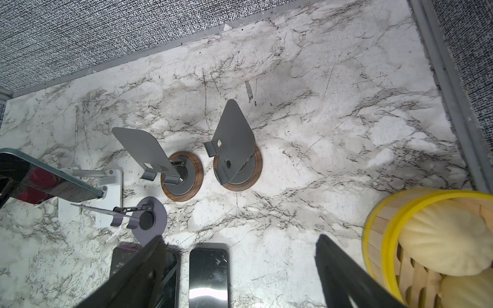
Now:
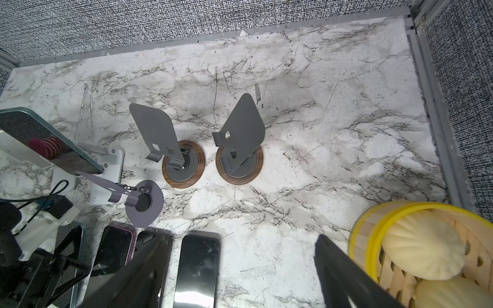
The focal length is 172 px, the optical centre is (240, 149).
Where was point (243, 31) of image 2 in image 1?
[226, 25]
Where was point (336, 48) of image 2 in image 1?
[328, 27]
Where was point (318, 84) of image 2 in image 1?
[312, 71]
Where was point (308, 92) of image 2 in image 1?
[302, 82]
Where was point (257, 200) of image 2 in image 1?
[261, 205]
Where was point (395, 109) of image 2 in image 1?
[400, 86]
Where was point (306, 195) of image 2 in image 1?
[311, 194]
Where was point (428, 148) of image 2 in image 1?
[442, 126]
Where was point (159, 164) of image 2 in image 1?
[157, 180]
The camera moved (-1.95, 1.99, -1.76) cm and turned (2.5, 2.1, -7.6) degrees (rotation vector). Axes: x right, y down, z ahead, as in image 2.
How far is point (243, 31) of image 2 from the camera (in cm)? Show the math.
Match in image 1: (226, 25)
Lens distortion: small, but non-square pixels can throw off triangulation
Depth ~ 42.6 cm
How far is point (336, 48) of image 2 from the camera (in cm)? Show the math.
Match in image 1: (328, 27)
Lens distortion: small, but non-square pixels can throw off triangulation
Depth ~ 36.3 cm
